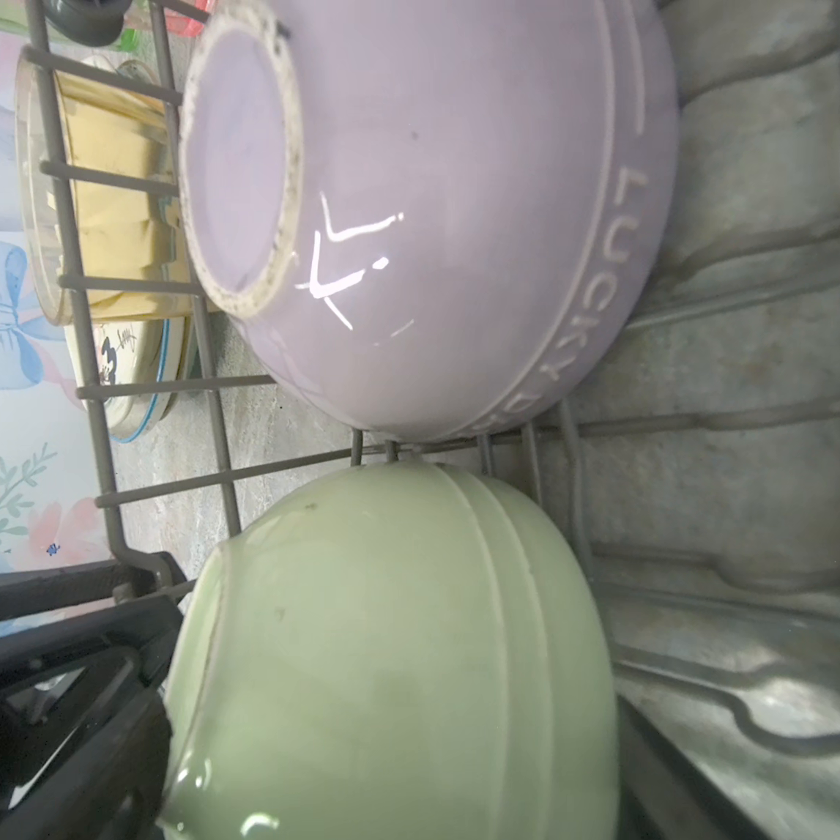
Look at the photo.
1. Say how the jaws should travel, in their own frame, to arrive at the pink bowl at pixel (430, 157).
right 9 mm, then up 90 mm, then forward 23 mm
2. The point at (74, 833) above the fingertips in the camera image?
no
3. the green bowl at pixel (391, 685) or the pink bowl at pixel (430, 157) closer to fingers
green bowl
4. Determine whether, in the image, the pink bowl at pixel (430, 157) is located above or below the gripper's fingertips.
above
